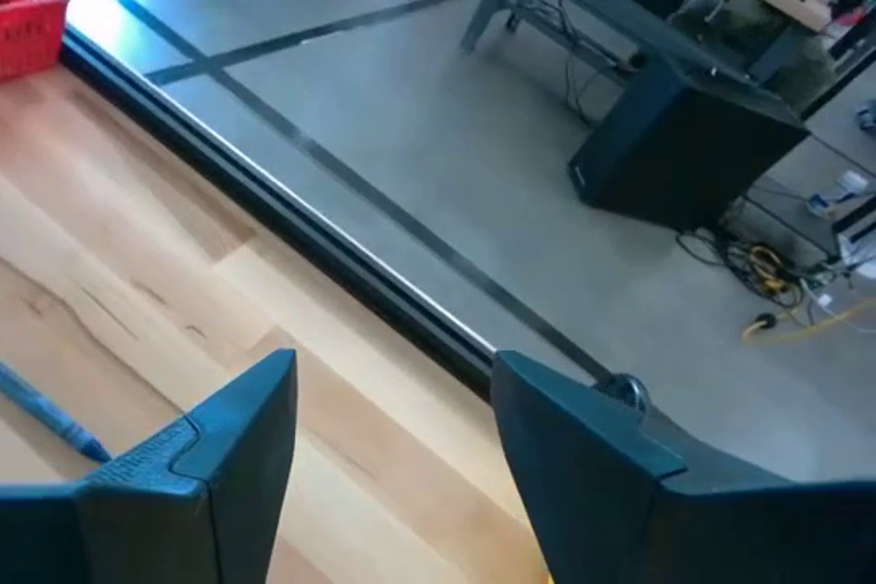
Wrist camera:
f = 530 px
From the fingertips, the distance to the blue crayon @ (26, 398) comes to 207 millimeters.
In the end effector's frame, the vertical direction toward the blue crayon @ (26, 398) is down.
